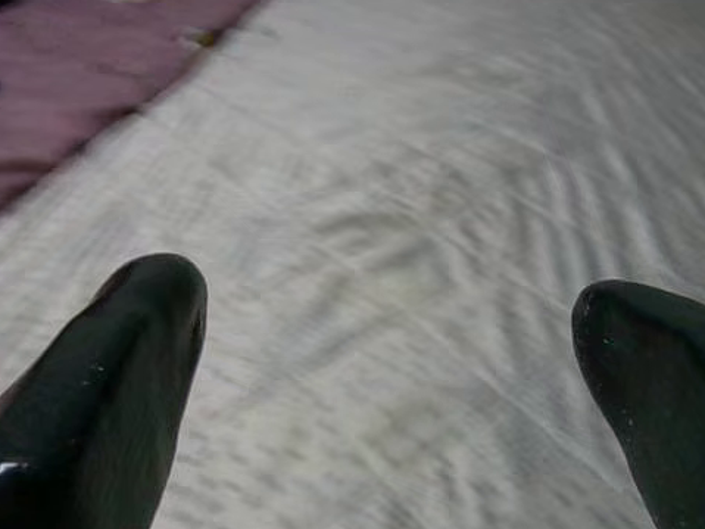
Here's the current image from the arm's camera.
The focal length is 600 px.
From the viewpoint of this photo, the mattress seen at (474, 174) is 598 mm away.
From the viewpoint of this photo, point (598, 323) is 94 mm away.
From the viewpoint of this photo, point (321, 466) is 341 mm away.
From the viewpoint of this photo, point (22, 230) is 546 mm away.
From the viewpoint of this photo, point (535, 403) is 370 mm away.
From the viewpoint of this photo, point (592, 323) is 96 mm away.
